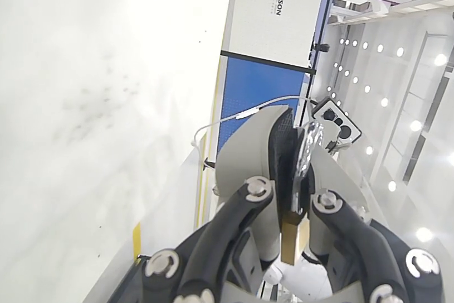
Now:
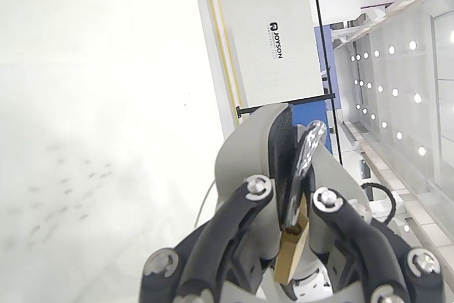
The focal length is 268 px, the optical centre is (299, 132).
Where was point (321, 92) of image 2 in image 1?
[305, 64]
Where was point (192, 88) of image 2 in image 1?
[210, 26]
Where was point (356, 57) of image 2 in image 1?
[345, 41]
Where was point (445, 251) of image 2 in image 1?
hidden
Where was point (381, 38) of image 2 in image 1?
[375, 33]
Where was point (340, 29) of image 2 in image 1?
[340, 7]
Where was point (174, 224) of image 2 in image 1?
[162, 150]
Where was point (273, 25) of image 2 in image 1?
out of view
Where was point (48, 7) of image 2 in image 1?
out of view
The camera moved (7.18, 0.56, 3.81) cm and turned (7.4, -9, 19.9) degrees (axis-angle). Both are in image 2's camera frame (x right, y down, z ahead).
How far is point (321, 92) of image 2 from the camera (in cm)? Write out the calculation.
In image 1: (305, 64)
Lens distortion: small
Without the rotation = (305, 64) rotated by (-7.4, 9, -19.9) degrees = (329, 94)
Shift in x = 329 − 321 = 8 px, too small to triangulate
Depth ≈ 286.9 cm
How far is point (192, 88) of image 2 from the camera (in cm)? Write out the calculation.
In image 1: (210, 26)
Lens distortion: small
Without the rotation = (210, 26) rotated by (-7.4, 9, -19.9) degrees = (234, 94)
Shift in x = 234 − 192 = 42 px
Pixels from centre = 234 − 299 = -65 px
Depth = (focal length × move right − pixels from centre × move ahead) / shift = (268 × 7.18 − (-65) × 3.81) / 42 = (1924.24 − (-247.65)) / 42 = 2171.89 / 42 = 51.7 cm
